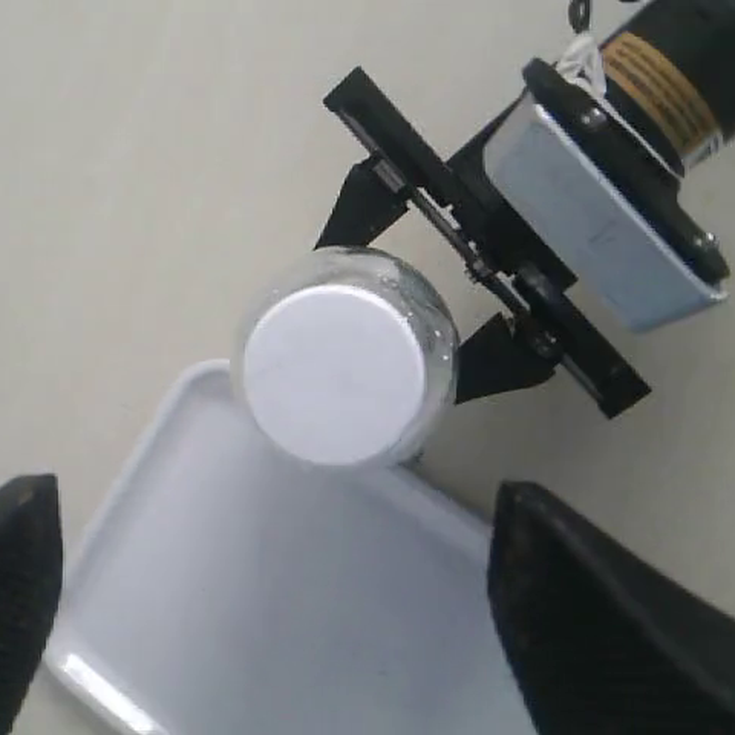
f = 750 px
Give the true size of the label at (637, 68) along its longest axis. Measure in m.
Around 0.049 metres, longest side.
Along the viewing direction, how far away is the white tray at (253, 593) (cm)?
38.3 centimetres from the camera.
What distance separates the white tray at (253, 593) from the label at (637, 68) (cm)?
It's about 28.7 centimetres.
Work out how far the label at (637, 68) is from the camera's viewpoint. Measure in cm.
Estimated at 24.4 centimetres.
